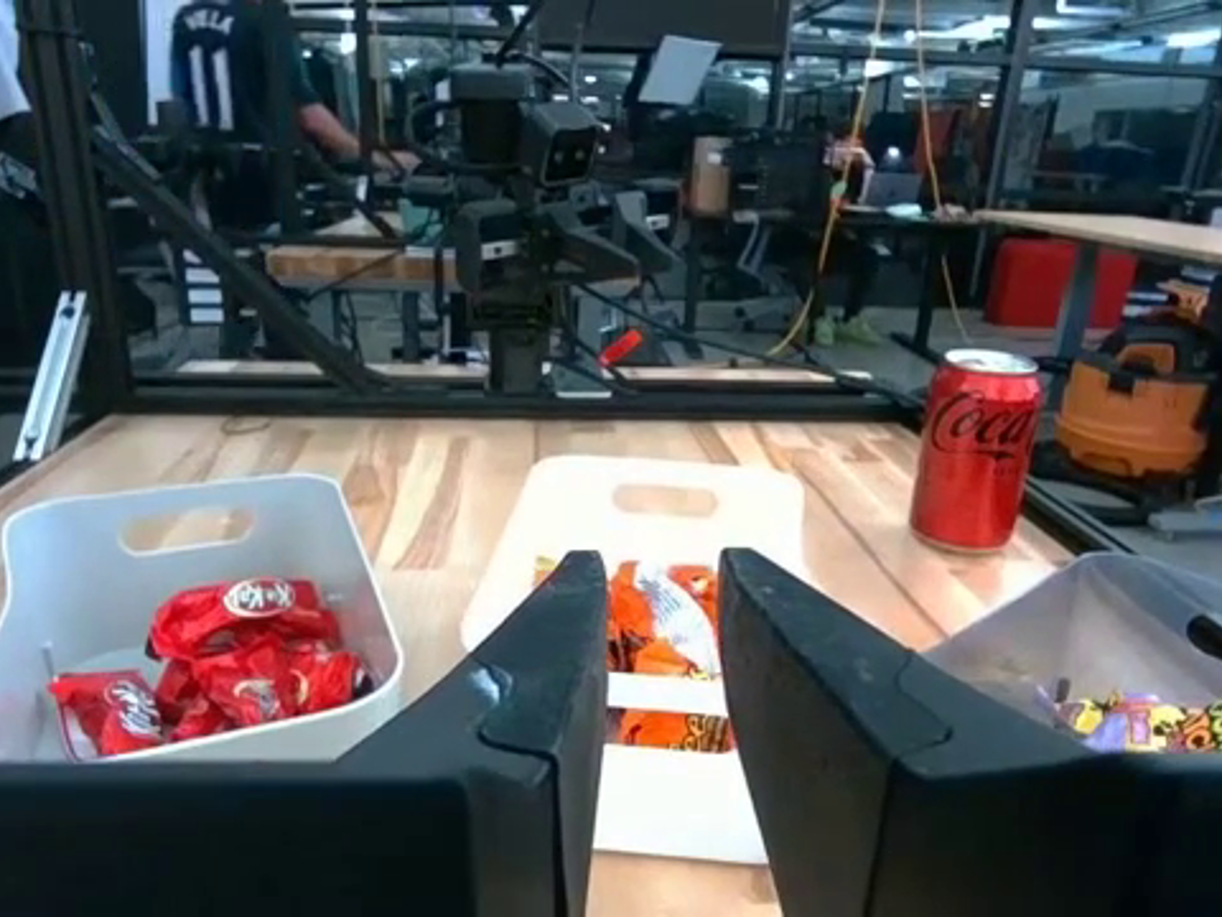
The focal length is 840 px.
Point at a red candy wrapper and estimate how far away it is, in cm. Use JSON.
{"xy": [212, 620], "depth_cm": 34.7}
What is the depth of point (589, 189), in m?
0.60
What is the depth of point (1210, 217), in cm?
376.4
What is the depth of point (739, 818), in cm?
28.6
